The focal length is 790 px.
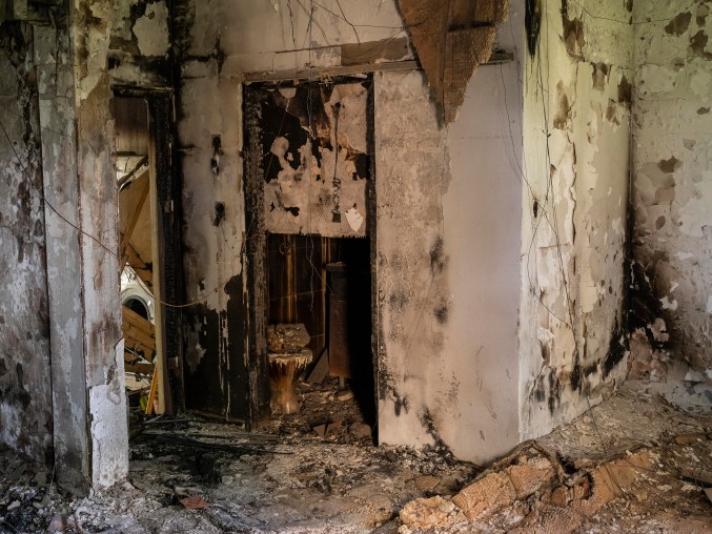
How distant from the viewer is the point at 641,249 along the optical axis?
613 centimetres

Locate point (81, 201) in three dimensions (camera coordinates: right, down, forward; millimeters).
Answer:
(-1573, -377, 4500)

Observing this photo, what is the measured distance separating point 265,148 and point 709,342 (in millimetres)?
3557

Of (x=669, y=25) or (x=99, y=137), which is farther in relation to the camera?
(x=669, y=25)

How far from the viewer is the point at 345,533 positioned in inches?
171

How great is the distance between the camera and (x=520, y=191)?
4.74 m

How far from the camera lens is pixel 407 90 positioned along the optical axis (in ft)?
16.4

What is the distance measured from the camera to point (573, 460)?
4.82 metres

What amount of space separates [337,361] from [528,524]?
2844 mm

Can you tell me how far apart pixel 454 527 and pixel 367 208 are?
2.11m

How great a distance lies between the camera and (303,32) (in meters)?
5.33

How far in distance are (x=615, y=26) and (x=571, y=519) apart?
136 inches

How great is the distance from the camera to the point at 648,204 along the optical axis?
6070 mm

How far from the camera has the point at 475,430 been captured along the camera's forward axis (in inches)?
200

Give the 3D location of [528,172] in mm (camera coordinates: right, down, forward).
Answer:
(1035, -566, 4781)

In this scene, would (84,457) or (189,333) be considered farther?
(189,333)

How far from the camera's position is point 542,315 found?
506cm

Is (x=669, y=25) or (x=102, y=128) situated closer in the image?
(x=102, y=128)

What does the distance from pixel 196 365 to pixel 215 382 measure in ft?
0.69

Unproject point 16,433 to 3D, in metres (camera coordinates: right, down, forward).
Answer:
(-2.18, 1.07, 5.04)

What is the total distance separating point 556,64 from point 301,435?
3.11 m
